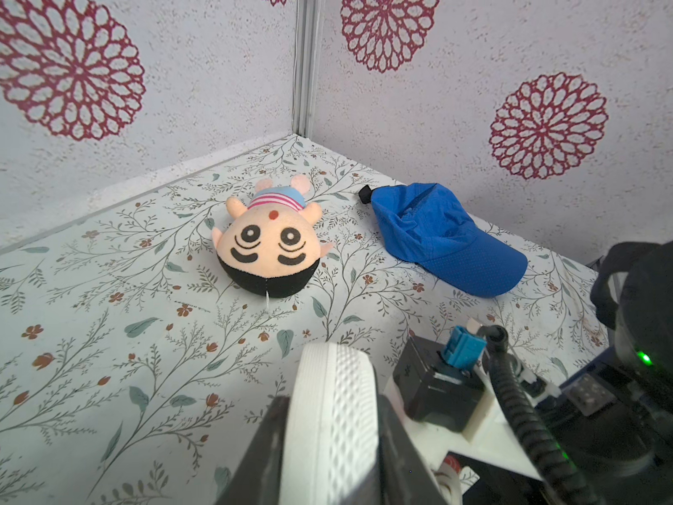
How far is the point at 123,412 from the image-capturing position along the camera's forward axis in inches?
9.95

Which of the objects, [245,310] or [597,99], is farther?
[597,99]

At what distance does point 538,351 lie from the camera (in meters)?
0.376

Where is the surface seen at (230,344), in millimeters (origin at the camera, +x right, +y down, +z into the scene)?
(-117, 94, 313)

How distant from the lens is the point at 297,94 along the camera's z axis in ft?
2.378

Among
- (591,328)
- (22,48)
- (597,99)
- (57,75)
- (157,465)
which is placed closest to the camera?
(157,465)

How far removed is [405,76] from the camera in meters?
0.601

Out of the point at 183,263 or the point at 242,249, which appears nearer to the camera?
the point at 242,249

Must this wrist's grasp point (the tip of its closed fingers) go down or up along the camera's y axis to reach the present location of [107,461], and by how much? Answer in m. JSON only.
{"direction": "down", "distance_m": 0.107}

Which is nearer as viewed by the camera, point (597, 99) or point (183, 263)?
point (183, 263)

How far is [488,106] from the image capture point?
549 millimetres

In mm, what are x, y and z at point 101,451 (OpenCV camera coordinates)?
(-191, 152, 232)

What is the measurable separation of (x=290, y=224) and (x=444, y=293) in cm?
25.1

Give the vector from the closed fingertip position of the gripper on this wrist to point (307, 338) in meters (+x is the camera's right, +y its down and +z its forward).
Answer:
(-0.035, 0.046, 0.238)

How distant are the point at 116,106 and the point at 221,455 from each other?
47.7 centimetres

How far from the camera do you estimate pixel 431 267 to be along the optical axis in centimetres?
44.9

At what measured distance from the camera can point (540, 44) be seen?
1.534 feet

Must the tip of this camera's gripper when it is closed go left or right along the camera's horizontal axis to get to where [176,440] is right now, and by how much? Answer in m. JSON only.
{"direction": "left", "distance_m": 0.138}

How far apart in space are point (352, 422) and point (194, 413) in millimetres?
253

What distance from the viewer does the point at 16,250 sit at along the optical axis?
35.9 centimetres

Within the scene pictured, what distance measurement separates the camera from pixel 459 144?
0.609 metres

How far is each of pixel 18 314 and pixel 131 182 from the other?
259mm

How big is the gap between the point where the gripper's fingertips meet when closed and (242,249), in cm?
26.1

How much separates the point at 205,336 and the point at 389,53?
2.021ft

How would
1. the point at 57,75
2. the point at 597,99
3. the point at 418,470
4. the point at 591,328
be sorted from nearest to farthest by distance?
1. the point at 418,470
2. the point at 57,75
3. the point at 591,328
4. the point at 597,99

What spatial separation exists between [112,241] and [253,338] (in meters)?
0.250

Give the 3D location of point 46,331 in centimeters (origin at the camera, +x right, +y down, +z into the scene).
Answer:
(-29.9, 7.6, 29.2)
